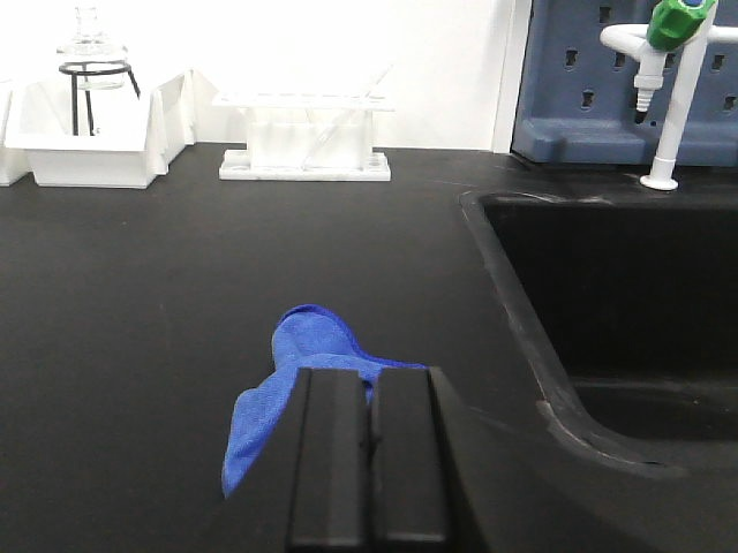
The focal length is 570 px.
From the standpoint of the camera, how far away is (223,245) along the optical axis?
0.551 meters

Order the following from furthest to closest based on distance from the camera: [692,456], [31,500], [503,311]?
[503,311] → [692,456] → [31,500]

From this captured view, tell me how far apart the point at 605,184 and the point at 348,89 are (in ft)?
1.243

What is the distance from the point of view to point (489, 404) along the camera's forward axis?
359mm

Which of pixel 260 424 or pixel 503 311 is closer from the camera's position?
pixel 260 424

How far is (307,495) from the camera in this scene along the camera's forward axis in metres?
0.080

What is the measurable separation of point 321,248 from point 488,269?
0.160m

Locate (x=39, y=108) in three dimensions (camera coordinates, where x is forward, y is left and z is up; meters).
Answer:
(0.687, 0.389, 0.181)

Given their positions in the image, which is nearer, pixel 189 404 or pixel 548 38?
pixel 189 404

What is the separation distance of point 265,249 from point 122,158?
9.50 inches

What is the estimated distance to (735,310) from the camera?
0.750 meters

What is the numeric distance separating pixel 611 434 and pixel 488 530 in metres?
0.306

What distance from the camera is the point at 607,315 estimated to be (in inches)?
29.43

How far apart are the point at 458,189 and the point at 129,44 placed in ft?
1.661

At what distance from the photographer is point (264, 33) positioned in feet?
2.646

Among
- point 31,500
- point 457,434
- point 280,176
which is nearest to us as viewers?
point 457,434

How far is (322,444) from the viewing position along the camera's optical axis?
0.092m

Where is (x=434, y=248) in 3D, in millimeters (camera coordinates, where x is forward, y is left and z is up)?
(564, -67, 12)

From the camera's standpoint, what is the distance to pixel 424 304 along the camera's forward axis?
46.5 centimetres

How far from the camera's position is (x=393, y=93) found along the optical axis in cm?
84.7

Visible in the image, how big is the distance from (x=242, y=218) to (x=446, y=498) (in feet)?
1.823

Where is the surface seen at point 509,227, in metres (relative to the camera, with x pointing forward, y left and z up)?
(0.695, -0.173, 0.040)
